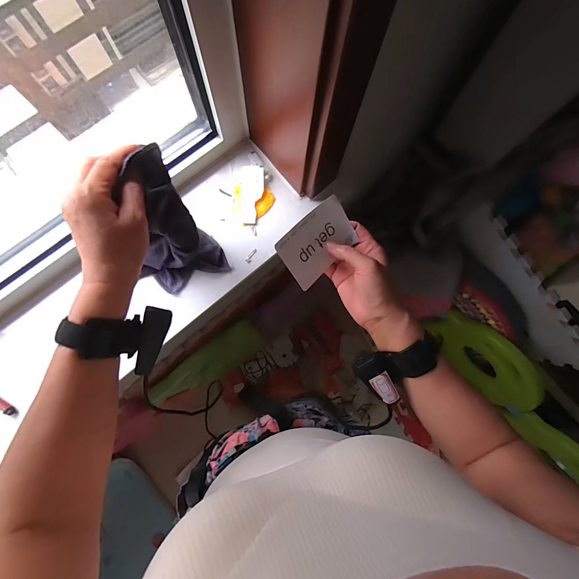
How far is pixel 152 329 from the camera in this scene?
0.33 metres

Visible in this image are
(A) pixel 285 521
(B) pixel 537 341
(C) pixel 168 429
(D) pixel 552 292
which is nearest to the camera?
(A) pixel 285 521

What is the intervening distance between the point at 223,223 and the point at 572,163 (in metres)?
0.78

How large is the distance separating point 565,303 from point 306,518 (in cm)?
90.5

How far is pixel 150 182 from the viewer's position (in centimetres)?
31.4

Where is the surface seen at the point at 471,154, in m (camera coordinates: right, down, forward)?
(0.354, -0.263, 0.589)

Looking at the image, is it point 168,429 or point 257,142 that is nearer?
point 257,142

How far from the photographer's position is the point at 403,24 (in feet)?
1.82

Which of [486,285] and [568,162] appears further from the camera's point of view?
[486,285]

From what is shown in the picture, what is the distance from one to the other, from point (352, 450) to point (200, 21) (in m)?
0.42

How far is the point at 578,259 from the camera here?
767mm

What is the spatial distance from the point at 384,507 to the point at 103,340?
0.860 feet

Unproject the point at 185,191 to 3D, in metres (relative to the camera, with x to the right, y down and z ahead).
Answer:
(-0.166, -0.157, 0.486)

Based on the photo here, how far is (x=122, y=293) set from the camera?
0.970 feet

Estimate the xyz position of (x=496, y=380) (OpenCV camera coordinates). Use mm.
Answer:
(687, 302, 1005)

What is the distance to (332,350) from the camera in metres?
1.40

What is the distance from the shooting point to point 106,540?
113.3 centimetres

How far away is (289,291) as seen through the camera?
1.39 m

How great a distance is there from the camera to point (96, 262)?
0.925 ft

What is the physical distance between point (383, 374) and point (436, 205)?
519 millimetres

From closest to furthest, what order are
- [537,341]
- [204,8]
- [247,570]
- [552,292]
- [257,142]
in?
[247,570], [204,8], [257,142], [552,292], [537,341]

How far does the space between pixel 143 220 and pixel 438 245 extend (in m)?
0.72

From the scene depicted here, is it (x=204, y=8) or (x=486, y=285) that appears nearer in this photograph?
(x=204, y=8)
